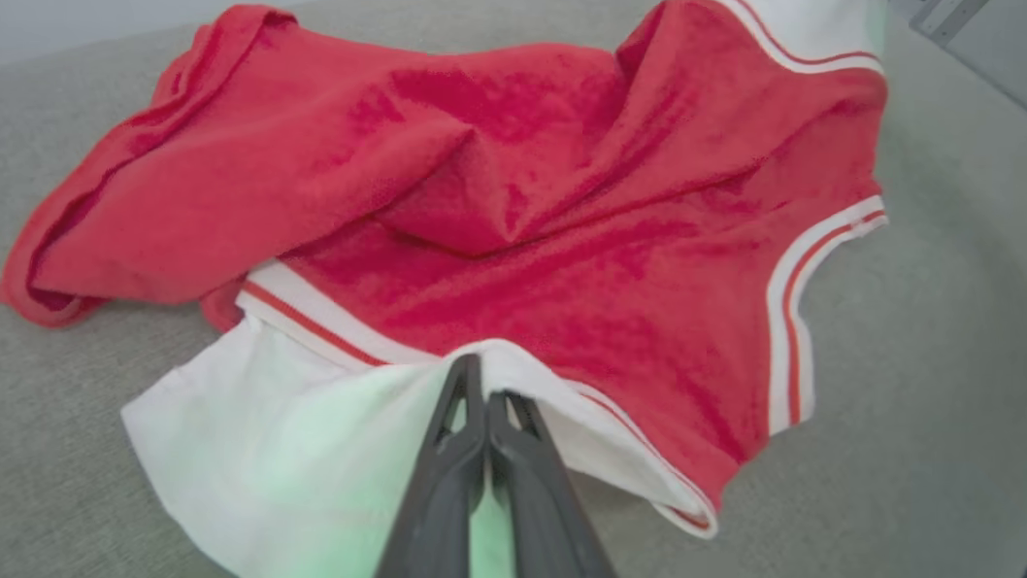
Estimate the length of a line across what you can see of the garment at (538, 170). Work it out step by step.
Actual size: about 29.2 cm
Endpoints: (182, 55), (819, 261)
Apparent size = sqrt((819 - 182)^2 + (261 - 55)^2) = 669 px
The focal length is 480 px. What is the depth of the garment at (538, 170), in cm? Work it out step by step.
Distance = focal length * actual size / apparent size = 480 * 29.2 / 669 = 21.0 cm
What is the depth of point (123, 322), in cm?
16.6
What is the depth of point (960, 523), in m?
0.184
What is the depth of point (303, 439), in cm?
13.8
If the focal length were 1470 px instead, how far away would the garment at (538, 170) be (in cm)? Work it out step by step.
Distance = focal length * actual size / apparent size = 1470 * 29.2 / 669 = 64.2 cm
